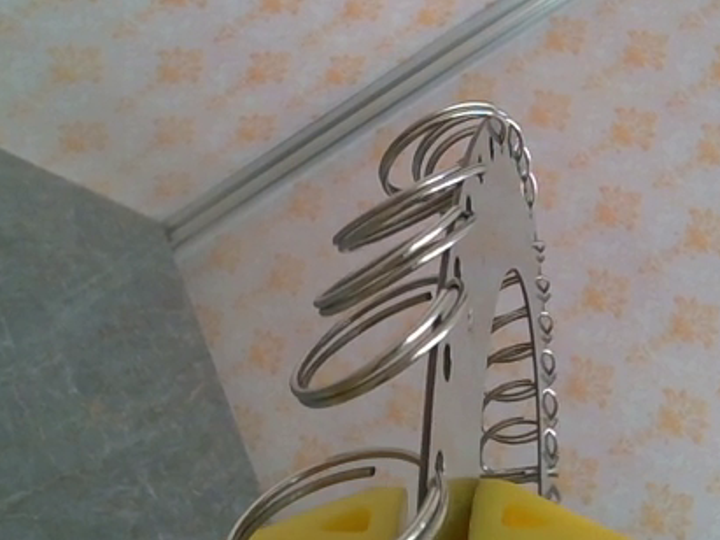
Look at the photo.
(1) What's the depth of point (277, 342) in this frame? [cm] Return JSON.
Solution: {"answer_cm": 83.7}
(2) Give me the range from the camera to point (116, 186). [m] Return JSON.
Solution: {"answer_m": 0.799}
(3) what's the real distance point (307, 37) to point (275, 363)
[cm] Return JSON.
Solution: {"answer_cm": 37.2}
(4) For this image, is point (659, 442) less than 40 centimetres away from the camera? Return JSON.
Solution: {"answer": false}
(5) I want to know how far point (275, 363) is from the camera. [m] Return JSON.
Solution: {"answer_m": 0.832}
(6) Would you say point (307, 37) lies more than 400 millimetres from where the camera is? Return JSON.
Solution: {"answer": true}
